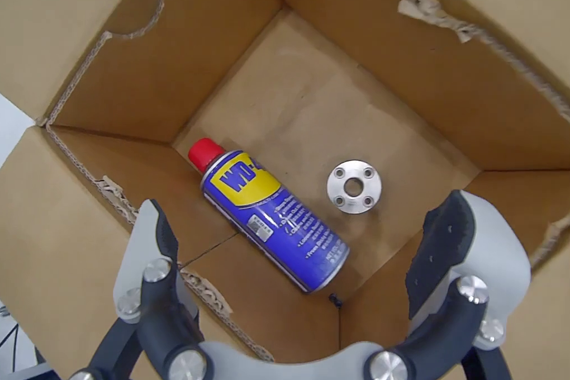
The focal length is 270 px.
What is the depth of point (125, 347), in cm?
7.4
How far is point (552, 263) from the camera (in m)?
0.141
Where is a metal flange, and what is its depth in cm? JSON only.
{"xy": [352, 186], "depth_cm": 29.2}
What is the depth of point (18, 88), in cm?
18.0
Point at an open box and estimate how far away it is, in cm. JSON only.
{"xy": [137, 86], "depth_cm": 23.7}
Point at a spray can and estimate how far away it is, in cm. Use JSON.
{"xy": [272, 215], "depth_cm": 25.6}
